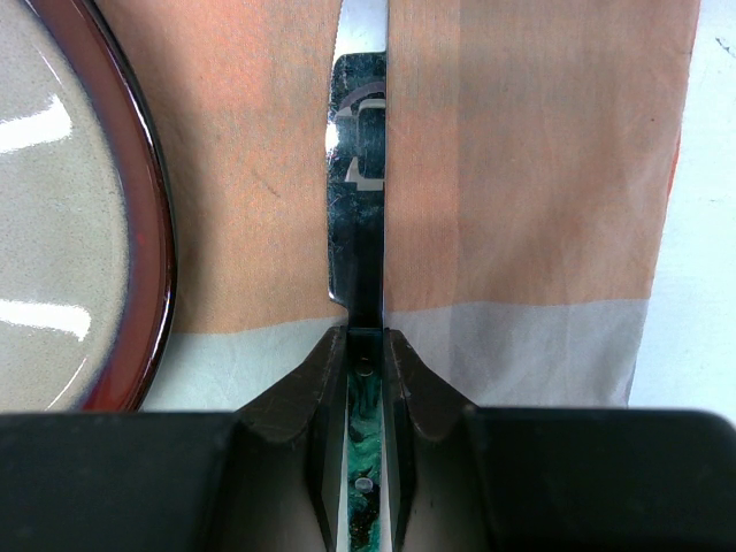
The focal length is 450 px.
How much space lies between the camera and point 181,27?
0.117m

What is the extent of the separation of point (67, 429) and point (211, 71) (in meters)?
0.111

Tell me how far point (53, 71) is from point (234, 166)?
5.0 centimetres

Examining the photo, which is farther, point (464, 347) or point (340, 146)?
point (464, 347)

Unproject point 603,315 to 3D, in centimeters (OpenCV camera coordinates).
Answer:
(8.3, 1.4, 15.5)

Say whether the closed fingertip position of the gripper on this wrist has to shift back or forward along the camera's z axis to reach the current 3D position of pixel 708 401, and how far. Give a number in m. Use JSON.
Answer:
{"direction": "forward", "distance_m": 0.026}

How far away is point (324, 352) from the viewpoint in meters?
0.116

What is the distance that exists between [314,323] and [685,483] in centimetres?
12.0

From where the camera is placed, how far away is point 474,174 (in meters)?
0.137

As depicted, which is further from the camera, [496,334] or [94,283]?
[496,334]

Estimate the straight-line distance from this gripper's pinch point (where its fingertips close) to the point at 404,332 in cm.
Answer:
1.3

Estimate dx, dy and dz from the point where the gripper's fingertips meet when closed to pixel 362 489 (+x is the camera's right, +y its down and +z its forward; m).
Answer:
(0.000, 0.051, 0.002)

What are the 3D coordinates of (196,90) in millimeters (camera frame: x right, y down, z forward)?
(-45, -50, 121)

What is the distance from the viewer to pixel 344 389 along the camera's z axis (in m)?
0.129

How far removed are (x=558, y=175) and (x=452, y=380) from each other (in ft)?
0.247

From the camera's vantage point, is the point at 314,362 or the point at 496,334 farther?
the point at 496,334

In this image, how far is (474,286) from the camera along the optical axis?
14.7cm

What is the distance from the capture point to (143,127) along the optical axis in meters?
0.110

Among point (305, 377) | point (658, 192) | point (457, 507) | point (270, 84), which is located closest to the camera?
point (457, 507)

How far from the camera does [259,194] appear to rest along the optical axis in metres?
0.131

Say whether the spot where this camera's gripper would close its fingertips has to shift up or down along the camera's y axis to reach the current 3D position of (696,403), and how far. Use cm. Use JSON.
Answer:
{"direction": "down", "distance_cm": 2.9}

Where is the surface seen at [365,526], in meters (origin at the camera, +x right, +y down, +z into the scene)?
(0.000, 0.086, 0.154)

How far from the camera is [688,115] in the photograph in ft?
0.460

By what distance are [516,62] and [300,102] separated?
0.207ft

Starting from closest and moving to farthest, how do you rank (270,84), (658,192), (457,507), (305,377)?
(457,507)
(305,377)
(270,84)
(658,192)

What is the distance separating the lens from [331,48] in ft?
0.402
